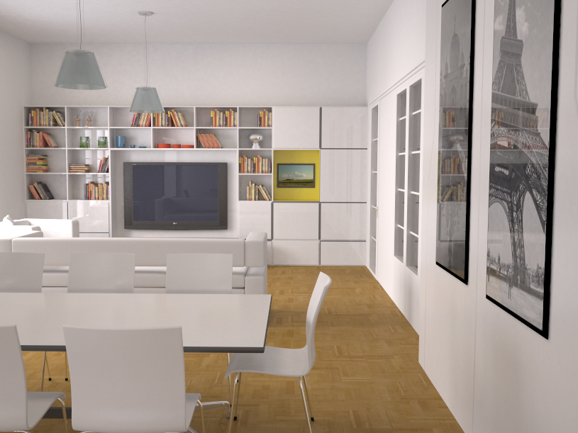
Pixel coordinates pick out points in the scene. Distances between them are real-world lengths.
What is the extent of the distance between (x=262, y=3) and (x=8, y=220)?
158 inches

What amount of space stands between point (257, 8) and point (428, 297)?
465 cm

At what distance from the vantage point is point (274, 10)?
7.88m

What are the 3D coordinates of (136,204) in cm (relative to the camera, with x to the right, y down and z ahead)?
(-244, -19, 1003)

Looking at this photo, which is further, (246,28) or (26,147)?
(26,147)

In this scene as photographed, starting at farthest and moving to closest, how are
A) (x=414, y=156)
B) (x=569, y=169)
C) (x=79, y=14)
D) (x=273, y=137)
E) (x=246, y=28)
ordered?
(x=273, y=137) → (x=246, y=28) → (x=79, y=14) → (x=414, y=156) → (x=569, y=169)

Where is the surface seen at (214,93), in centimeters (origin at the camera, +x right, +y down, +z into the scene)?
(-119, -198, 1005)

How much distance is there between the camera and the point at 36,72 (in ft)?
32.9

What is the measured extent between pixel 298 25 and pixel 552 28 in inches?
260

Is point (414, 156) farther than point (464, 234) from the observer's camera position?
Yes

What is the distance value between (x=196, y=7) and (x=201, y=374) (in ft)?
15.8

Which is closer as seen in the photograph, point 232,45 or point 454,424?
point 454,424

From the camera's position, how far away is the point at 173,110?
385 inches

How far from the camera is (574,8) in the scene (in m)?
2.29

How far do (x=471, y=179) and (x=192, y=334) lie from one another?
1775 mm

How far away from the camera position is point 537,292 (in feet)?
8.45

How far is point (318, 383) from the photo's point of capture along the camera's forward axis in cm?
453

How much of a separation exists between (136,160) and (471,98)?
7353 mm

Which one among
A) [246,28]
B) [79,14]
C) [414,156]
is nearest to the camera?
[414,156]

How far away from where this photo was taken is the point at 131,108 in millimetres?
7914

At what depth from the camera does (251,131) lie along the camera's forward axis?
10.0 m

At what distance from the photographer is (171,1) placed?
740 cm

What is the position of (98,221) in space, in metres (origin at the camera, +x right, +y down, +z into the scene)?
(-3.00, 0.08, 9.83)
